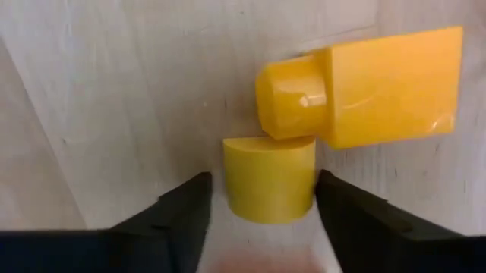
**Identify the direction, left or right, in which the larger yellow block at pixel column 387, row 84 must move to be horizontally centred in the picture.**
Left

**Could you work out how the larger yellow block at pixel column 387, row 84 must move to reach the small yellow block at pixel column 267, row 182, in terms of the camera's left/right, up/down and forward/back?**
1.2 in left, 1.2 in down, 0.6 in forward

